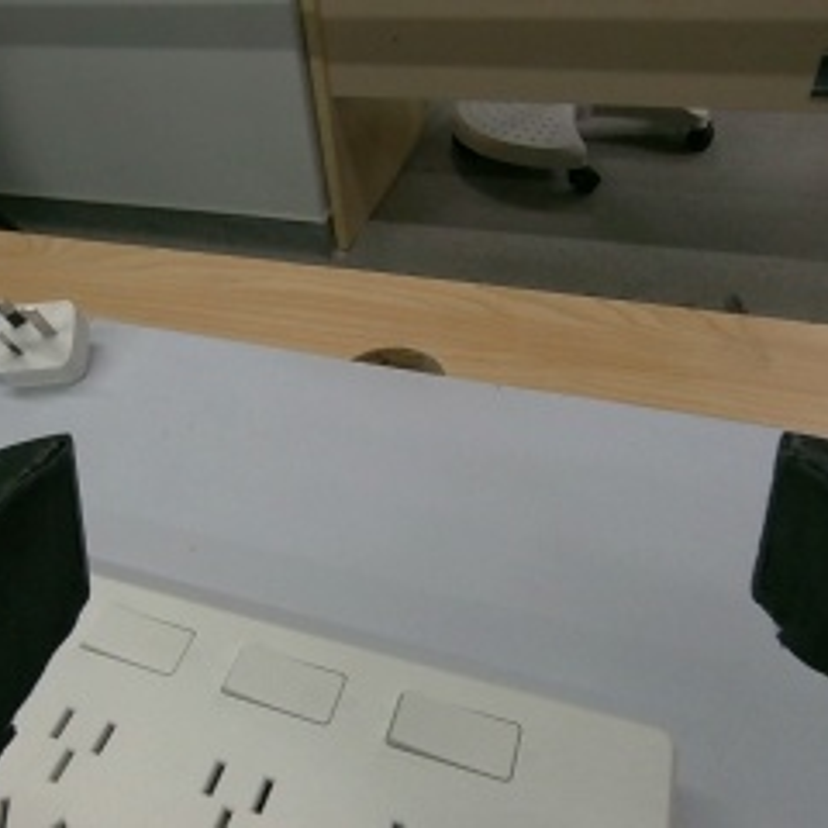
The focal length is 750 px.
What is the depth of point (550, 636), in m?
0.22
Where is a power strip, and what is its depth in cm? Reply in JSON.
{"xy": [212, 719], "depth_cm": 18.3}
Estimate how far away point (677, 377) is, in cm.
32.1
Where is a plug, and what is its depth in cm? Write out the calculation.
Position in the image: (43, 350)
Endpoints: (39, 305), (39, 384)
Size in the image = 384 - 305 = 79 px
Physical size: about 3.4 cm
Depth = focal length * physical size / size in the image = 750 * 3.4 / 79 = 32.3 cm
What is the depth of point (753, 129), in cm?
180.7
